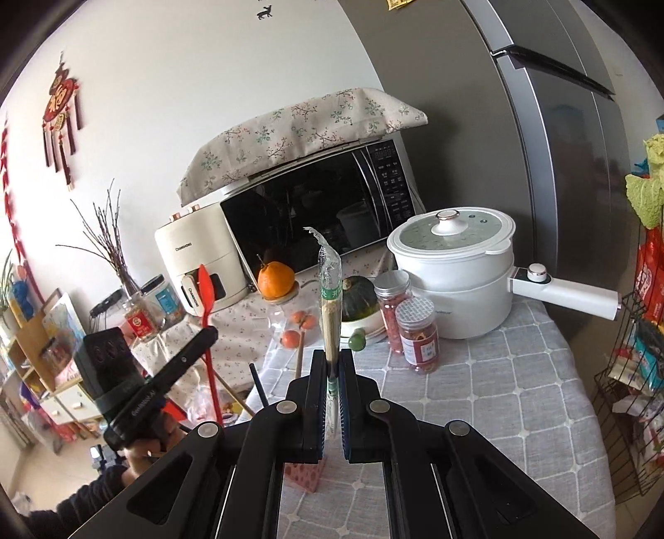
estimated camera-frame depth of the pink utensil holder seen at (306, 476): 262 mm
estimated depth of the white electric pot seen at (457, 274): 336 mm
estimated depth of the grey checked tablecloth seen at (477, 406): 294 mm
